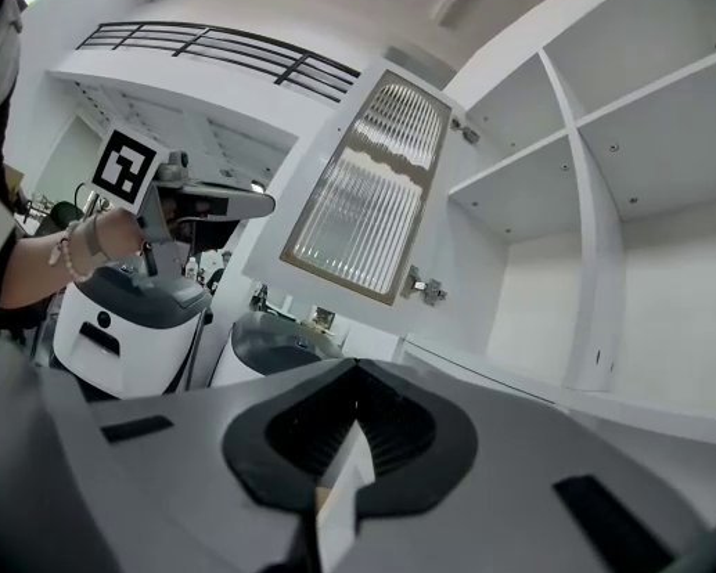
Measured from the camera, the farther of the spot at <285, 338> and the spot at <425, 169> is the spot at <285, 338>.
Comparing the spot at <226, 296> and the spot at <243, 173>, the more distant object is the spot at <243, 173>.
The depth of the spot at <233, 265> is 126.5 cm.
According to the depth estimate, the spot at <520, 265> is 43.4 cm from the camera.
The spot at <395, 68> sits 35.8 cm from the camera.
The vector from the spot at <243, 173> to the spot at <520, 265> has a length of 362.3 cm.
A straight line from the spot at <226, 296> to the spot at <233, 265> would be 21.4 cm long.
